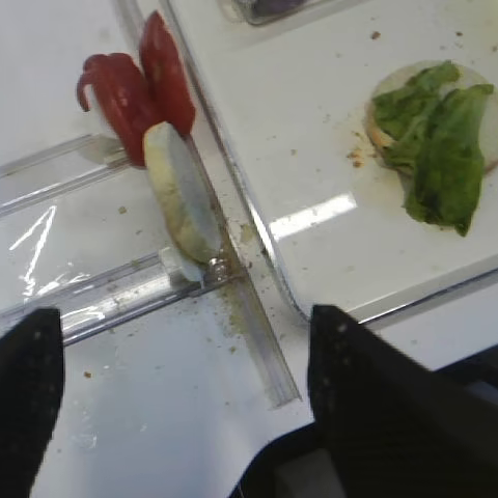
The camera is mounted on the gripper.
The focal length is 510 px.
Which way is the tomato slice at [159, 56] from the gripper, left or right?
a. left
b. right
a.
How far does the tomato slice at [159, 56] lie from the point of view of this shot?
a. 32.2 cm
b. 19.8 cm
a.
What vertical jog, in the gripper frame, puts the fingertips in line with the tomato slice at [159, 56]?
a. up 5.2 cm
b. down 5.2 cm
a.
